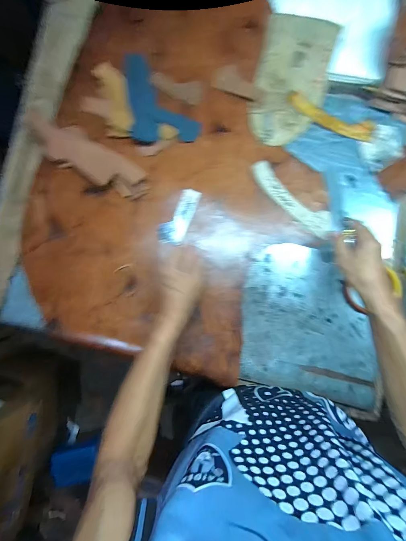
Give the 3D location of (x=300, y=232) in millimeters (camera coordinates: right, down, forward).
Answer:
(202, -80, 517)

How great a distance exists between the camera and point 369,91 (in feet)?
1.674

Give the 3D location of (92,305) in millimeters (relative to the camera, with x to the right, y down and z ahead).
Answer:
(-231, 74, 523)

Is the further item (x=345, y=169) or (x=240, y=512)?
(x=345, y=169)

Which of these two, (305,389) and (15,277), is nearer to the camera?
(305,389)

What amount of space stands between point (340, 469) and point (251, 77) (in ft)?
2.242

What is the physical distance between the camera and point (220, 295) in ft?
1.685

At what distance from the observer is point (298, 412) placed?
371 millimetres

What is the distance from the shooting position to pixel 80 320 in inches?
20.13

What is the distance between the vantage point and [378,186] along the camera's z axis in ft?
1.689

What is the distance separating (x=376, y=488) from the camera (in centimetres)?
24.4

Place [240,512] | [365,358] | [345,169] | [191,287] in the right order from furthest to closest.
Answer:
1. [345,169]
2. [365,358]
3. [191,287]
4. [240,512]

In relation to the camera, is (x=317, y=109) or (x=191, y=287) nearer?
(x=191, y=287)

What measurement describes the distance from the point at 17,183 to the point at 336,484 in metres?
0.720

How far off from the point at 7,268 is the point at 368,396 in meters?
0.780

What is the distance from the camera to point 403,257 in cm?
52.3

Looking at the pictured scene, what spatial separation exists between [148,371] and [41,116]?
1.909 feet

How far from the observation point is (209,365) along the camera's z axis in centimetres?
49.3

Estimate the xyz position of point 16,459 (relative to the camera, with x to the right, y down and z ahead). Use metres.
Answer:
(-0.815, 0.823, 1.088)

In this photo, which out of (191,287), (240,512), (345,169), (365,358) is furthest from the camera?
(345,169)

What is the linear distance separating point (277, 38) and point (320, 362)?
0.672 meters

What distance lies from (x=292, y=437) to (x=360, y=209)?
44.6 cm

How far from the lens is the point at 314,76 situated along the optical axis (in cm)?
52.2
